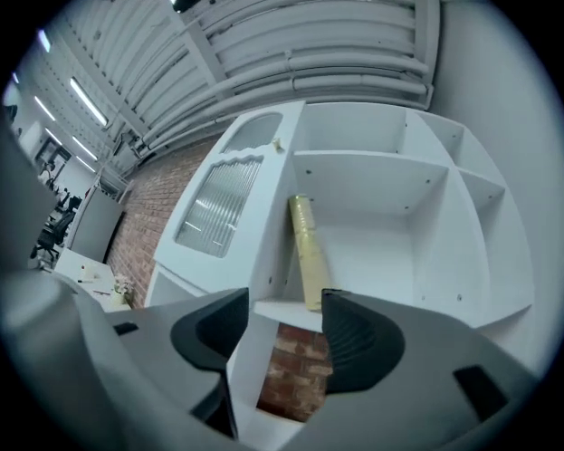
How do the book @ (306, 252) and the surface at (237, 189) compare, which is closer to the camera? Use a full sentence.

Weighing the book @ (306, 252) against the surface at (237, 189) for camera distance, the nearer is the book @ (306, 252).

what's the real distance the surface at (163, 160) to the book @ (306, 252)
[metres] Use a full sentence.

The actual distance between the surface at (163, 160) and the book @ (306, 252) is close to 2.471 meters.

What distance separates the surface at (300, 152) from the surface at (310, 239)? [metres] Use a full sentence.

The distance of the surface at (300, 152) from the surface at (310, 239) is about 0.204 meters.

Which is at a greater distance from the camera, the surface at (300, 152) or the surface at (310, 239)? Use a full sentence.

Between the surface at (300, 152) and the surface at (310, 239), the greater distance from the camera belongs to the surface at (300, 152).

